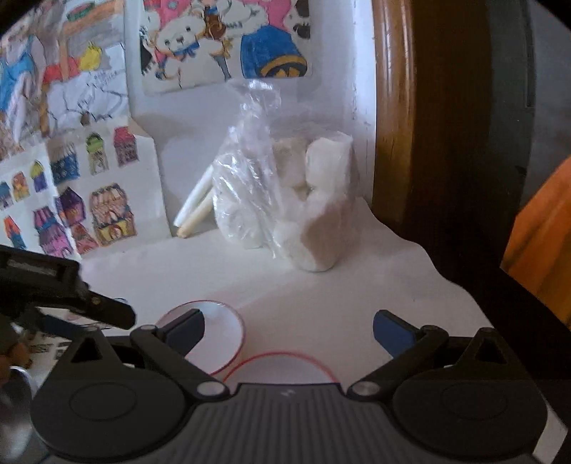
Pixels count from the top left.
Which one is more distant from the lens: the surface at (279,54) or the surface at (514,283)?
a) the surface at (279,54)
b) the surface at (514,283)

b)

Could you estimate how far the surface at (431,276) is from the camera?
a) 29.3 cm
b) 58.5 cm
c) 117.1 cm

a)

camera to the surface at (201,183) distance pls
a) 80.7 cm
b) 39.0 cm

b)

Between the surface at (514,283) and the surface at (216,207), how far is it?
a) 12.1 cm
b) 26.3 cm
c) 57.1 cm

c)

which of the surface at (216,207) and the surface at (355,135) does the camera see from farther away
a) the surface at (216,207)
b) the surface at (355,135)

b)

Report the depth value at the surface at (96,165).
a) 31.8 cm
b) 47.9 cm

a)

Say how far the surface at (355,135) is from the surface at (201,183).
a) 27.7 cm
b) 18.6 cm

a)

